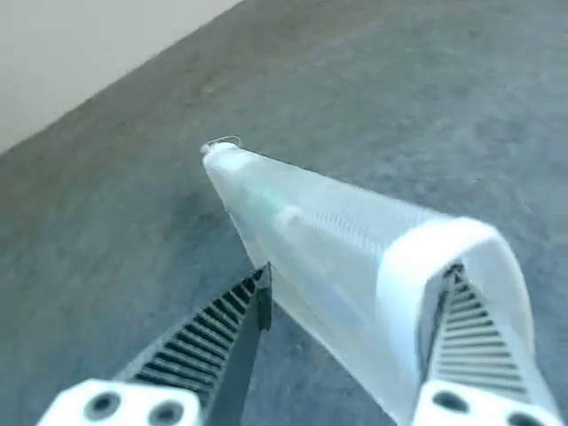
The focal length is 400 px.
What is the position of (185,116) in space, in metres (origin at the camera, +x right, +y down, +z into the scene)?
(-0.104, -0.104, 0.416)

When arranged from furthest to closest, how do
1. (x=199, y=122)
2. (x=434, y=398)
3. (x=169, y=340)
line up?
1. (x=199, y=122)
2. (x=169, y=340)
3. (x=434, y=398)

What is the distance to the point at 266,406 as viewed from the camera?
0.954ft

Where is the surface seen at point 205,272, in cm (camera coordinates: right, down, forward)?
(-6.9, 4.7, 34.1)

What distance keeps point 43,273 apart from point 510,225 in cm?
40.6

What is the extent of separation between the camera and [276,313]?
314mm

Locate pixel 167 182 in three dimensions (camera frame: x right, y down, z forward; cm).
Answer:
(-11.5, -3.3, 38.8)

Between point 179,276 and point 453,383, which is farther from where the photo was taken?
point 179,276

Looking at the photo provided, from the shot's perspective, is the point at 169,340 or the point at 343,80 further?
the point at 343,80

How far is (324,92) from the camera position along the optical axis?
392 mm

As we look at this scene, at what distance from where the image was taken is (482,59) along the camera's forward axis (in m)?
0.37

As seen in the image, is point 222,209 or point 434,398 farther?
point 222,209

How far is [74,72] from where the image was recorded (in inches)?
16.99

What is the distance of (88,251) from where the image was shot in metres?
0.38

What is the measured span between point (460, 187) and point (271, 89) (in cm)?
20.6

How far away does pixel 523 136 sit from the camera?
332mm

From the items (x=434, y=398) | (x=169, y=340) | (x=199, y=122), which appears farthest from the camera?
(x=199, y=122)

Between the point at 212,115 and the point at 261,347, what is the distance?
234 millimetres

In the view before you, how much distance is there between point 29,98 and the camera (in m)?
0.43

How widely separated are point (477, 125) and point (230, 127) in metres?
0.23

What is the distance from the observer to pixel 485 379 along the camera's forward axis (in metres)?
0.07

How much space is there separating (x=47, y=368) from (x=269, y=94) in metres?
0.32

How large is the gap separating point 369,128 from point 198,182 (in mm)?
167
